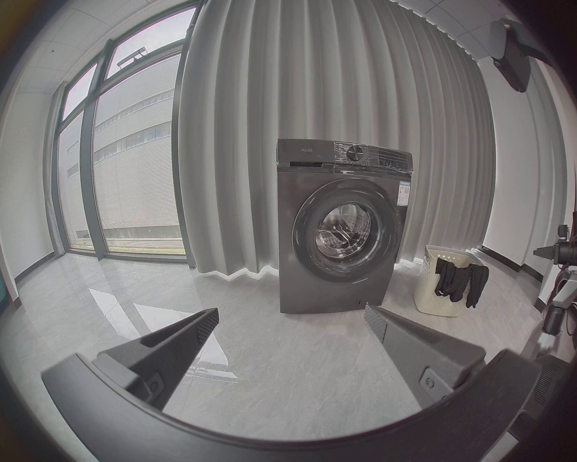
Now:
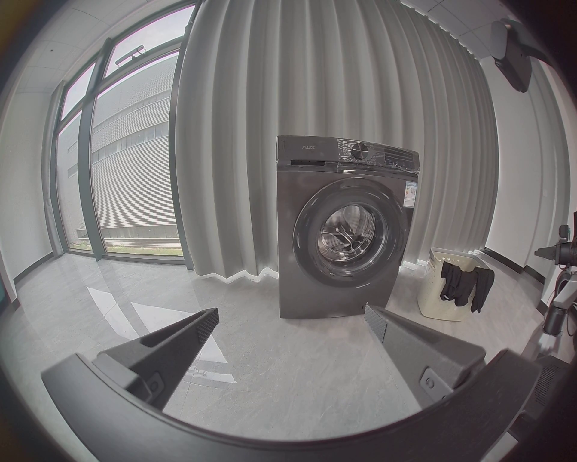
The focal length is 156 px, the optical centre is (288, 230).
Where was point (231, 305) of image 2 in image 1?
[232, 301]
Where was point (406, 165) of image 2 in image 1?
[399, 165]
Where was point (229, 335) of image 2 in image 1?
[231, 329]
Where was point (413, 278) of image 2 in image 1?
[409, 275]
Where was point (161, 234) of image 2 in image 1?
[161, 234]
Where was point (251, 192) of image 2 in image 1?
[252, 192]
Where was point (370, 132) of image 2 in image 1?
[367, 134]
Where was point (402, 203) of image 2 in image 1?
[396, 202]
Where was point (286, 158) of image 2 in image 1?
[286, 159]
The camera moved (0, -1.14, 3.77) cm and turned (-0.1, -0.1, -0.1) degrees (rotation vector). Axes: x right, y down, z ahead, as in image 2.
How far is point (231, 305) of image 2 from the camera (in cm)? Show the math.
In image 1: (232, 301)
Lens distortion: too large to triangulate
Depth by eye: about 84.5 cm
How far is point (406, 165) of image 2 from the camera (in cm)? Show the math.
In image 1: (399, 165)
Lens distortion: too large to triangulate
Depth by eye: about 50.0 cm
